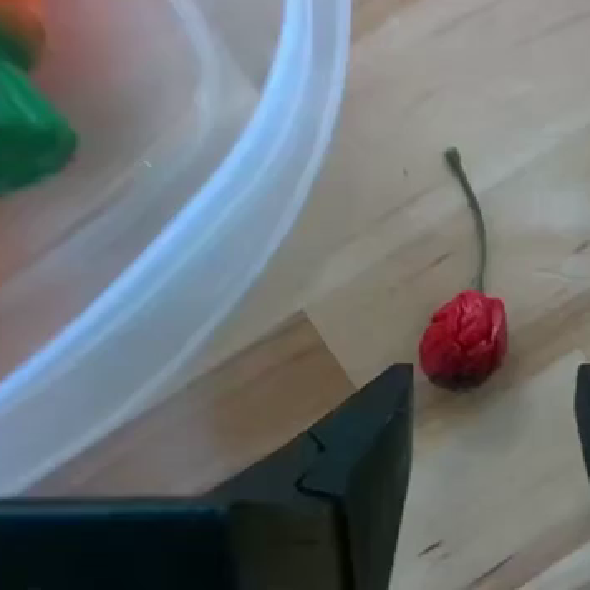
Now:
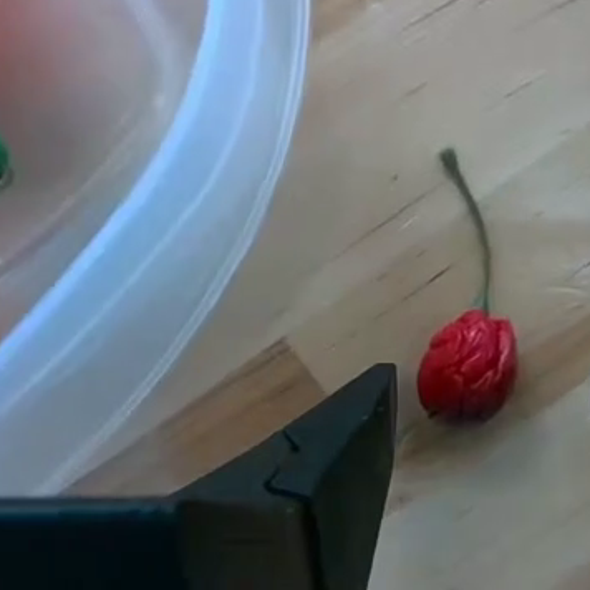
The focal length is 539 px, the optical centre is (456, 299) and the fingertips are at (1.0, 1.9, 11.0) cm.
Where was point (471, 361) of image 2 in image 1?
[467, 332]
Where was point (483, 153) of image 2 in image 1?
[484, 152]
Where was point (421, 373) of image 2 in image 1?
[423, 344]
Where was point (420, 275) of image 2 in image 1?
[425, 258]
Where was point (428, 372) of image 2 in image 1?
[429, 343]
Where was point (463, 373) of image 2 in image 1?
[460, 342]
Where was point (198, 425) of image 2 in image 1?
[224, 384]
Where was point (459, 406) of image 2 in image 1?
[457, 372]
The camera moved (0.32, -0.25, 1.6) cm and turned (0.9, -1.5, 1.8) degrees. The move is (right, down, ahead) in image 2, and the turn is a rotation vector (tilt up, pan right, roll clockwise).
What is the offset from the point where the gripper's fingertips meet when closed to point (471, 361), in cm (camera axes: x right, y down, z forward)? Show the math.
In image 1: (467, 332)
Lens distortion: small
With the camera's turn undone = (467, 332) rotated by (-0.9, 1.5, -1.8) degrees = (482, 340)
Shift in y = 340 - 361 = -21 px
Pixels from centre = 340 - 299 = 41 px
Depth = (focal length * move down - pixels from centre * move ahead) / shift = (539 * (-0.25) - 41 * 1.6) / (-21) = (-134.75 - 65.6) / (-21) = -200.35 / (-21) = 9.5 cm
Right of the camera = (x - centre x) * depth / focal length = (471 - 456) * 9.5 / 539 = 0.3 cm
Down from the camera = (y - centre y) * depth / focal length = (361 - 299) * 9.5 / 539 = 1.1 cm
From the fingertips = (right, down, depth) - fingertips = (0.3, 1.1, 9.5) - (1.0, 1.9, 11.0) = (-0.7, -0.8, -1.5) cm
Between the fingers? maybe
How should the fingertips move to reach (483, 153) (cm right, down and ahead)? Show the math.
In image 1: (484, 152)
Lens distortion: small, but the parallax is too slight for a reliable depth
Estimated depth: about 11.2 cm
Right of the camera = (x - centre x) * depth / focal length = (483 - 456) * 11.2 / 539 = 0.6 cm
Down from the camera = (y - centre y) * depth / focal length = (153 - 299) * 11.2 / 539 = -3.0 cm
From the fingertips = (right, down, depth) - fingertips = (0.6, -3.0, 11.2) - (1.0, 1.9, 11.0) = (-0.4, -4.9, 0.2) cm
Between the fingers? no
